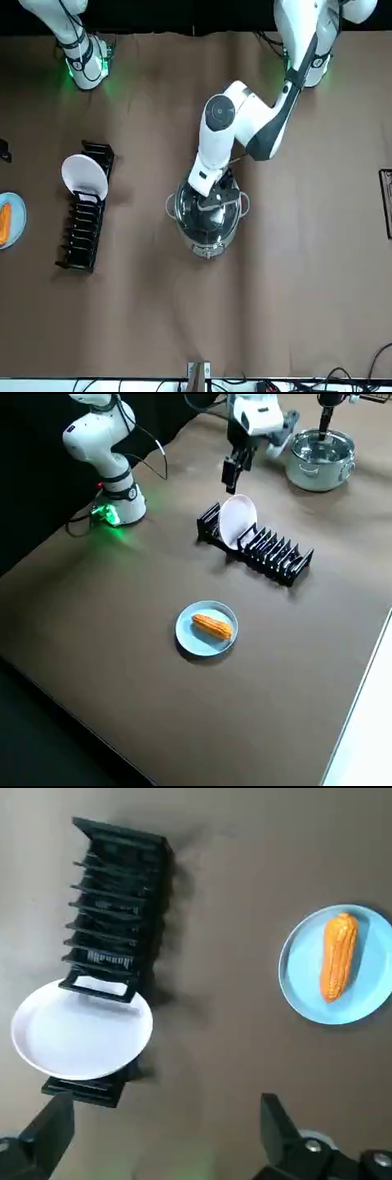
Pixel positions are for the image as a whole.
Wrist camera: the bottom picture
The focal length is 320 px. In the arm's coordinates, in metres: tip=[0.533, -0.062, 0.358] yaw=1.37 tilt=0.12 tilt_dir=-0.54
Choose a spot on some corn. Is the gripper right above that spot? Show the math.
Corn: pixel (338, 955)
Where the gripper would land: (190, 968)
Gap right in the picture: about 0.214 m
Gap up in the picture: about 0.026 m
Picture right, in the arm's axes = (cos(yaw), sin(yaw)) = (cos(1.37), sin(1.37)) = (0.199, 0.980)
Picture up, in the arm's axes = (-sin(yaw), cos(yaw)) = (-0.980, 0.199)
Move = gap right * picture right + gap up * picture up = 0.214 * (0.199, 0.980) + 0.026 * (-0.980, 0.199) = (0.017, 0.215) m
New position = tip + move = (0.533, -0.062) + (0.017, 0.215) = (0.550, 0.153) m
Distance to move = sqrt(0.017^2 + 0.215^2) = 0.216 m
Lined up (within 0.02 m)? 0.216 >= 0.02, so no
